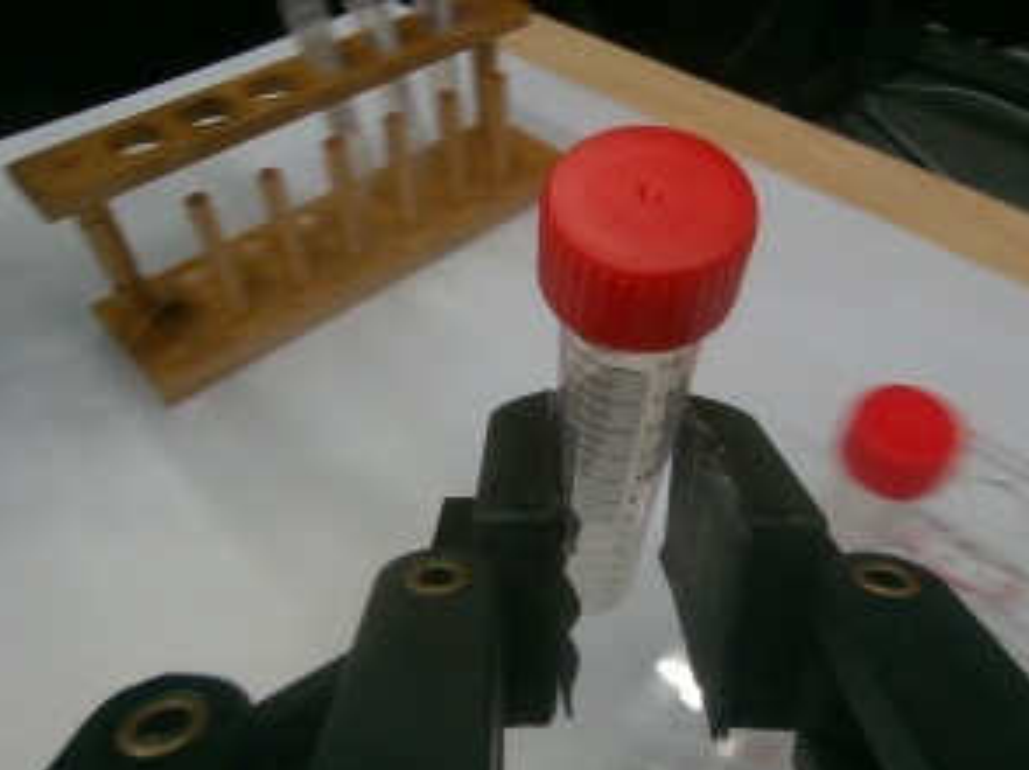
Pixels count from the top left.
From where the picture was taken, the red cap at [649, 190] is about 59 mm away.
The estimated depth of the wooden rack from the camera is 328 mm.
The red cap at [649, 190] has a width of 16 mm.
